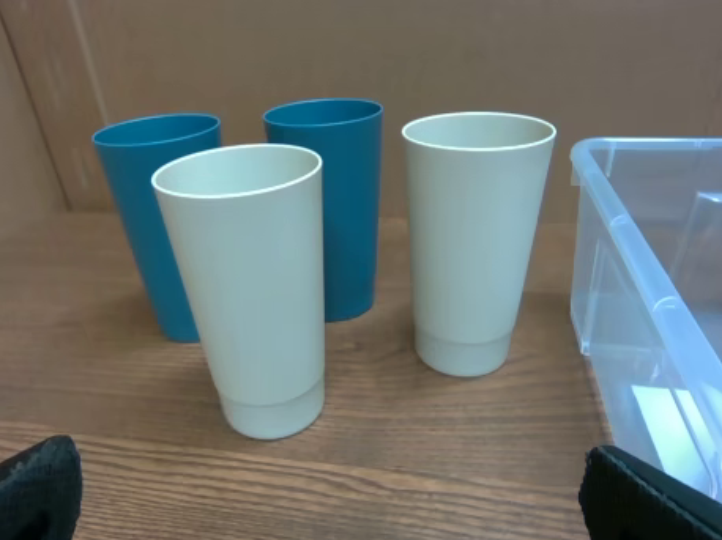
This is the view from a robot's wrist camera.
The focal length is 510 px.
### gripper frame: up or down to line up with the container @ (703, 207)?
Shift down.

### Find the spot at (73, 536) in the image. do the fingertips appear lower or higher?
In the image, the fingertips appear higher than the spot at (73, 536).

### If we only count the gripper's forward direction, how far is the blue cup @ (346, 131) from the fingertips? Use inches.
The blue cup @ (346, 131) is 11.4 inches ahead.

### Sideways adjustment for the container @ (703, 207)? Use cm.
27.1 centimetres to the right, more or less.

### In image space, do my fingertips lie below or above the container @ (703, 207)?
The fingertips appear below the container @ (703, 207) in the picture.

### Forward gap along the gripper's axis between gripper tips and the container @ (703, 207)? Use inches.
That'd be 11.4 inches.

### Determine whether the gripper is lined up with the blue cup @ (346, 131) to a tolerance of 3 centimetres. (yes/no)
Yes.

